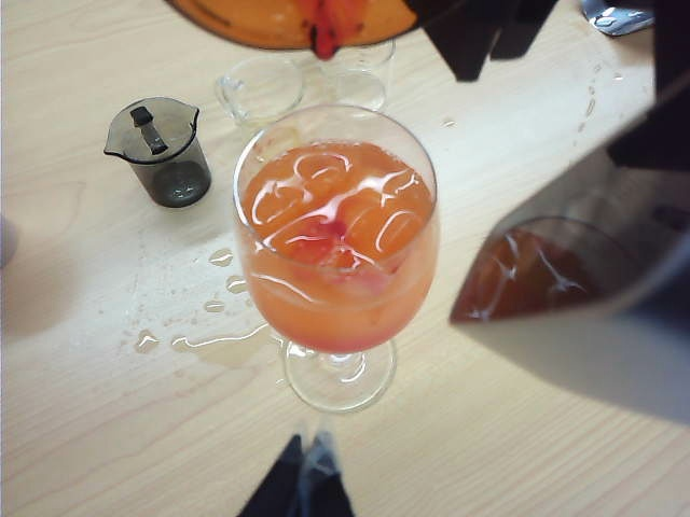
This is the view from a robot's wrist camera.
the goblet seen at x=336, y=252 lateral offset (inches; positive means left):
-0.1
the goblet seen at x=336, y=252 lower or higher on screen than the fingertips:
higher
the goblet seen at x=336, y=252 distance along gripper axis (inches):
3.2
